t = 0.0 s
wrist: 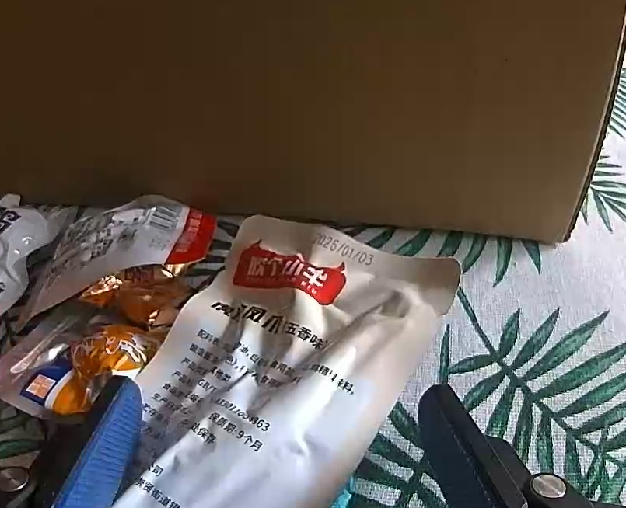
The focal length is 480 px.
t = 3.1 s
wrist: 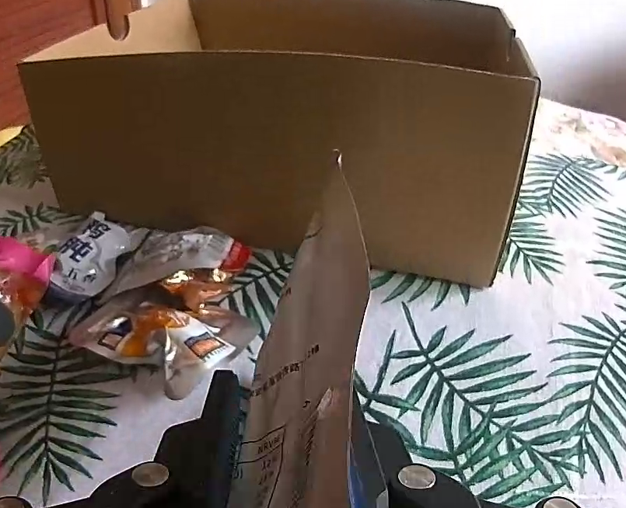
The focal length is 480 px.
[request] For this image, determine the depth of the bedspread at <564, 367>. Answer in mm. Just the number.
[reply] 211
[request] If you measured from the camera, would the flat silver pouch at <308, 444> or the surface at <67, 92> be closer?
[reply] flat silver pouch at <308, 444>
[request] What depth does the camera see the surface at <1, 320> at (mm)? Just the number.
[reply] 146
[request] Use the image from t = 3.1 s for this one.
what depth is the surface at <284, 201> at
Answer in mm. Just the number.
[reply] 258
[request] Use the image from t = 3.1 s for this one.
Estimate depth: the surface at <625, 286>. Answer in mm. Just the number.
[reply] 256
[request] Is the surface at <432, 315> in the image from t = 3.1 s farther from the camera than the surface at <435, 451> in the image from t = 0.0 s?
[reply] yes
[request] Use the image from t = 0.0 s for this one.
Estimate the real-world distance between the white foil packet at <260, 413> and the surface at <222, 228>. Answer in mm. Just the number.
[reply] 105
